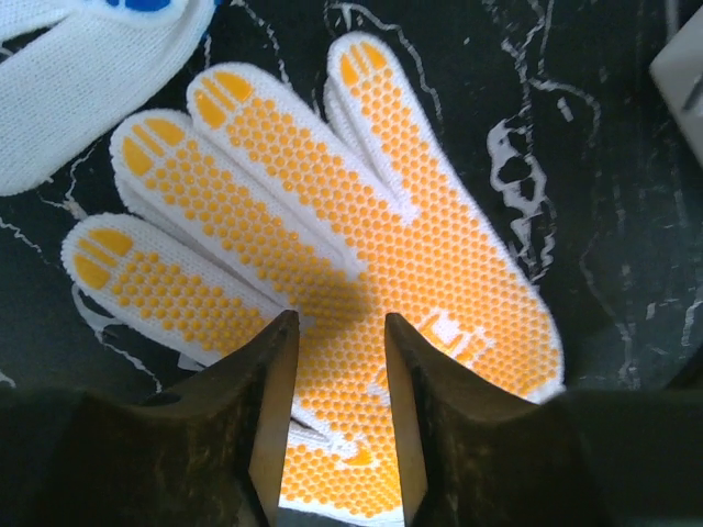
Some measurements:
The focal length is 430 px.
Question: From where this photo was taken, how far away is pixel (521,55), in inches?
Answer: About 6.9 in from the camera.

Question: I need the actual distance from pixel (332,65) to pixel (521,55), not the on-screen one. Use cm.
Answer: I get 8.7 cm.

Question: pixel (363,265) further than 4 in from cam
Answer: yes

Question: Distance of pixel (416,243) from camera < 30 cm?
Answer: yes

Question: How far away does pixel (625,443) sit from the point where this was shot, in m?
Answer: It's roughly 0.031 m from the lens.

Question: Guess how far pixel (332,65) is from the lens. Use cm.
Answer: Around 14.1 cm.

